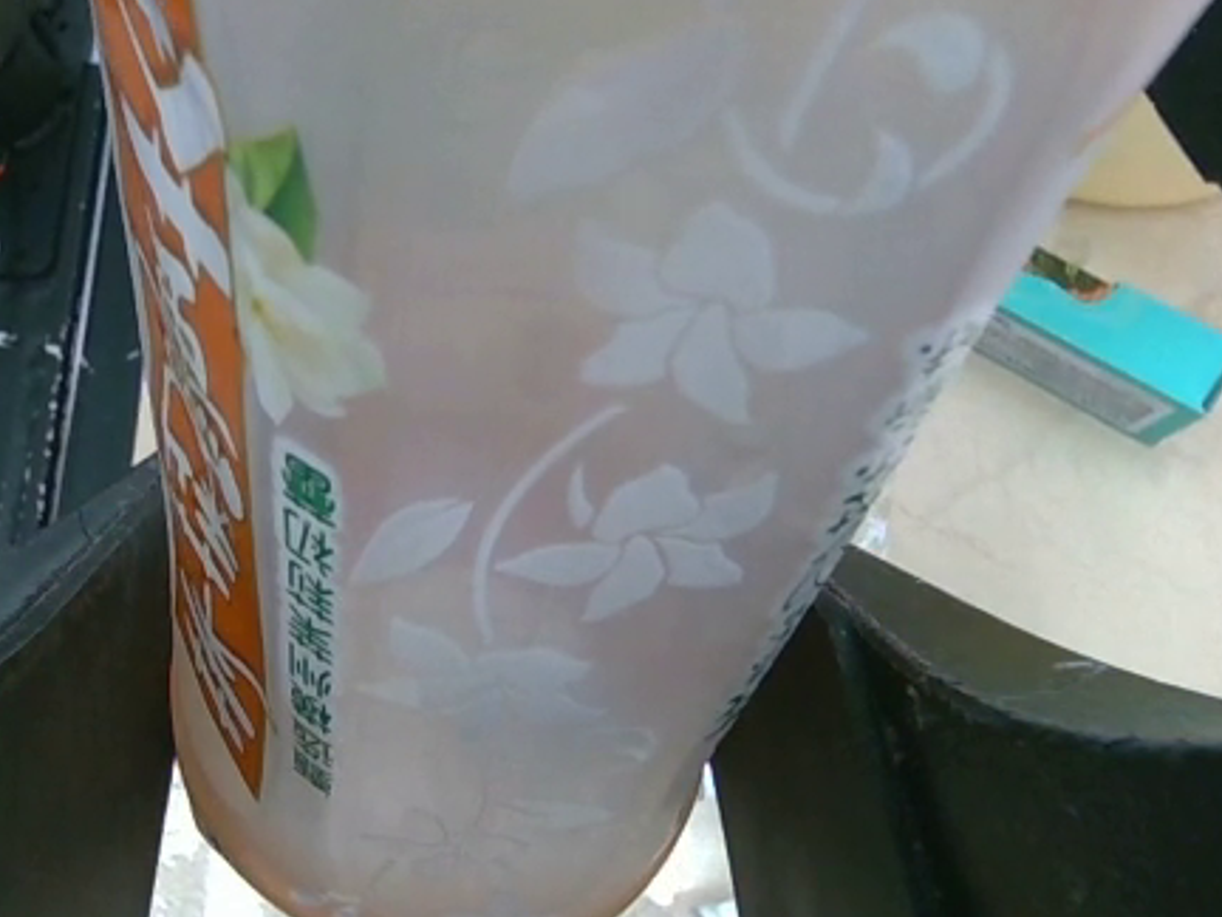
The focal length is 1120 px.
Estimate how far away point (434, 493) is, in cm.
6.7
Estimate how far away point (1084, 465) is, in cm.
50.7
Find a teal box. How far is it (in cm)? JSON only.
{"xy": [1107, 349], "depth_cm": 47.6}
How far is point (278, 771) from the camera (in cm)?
10.0
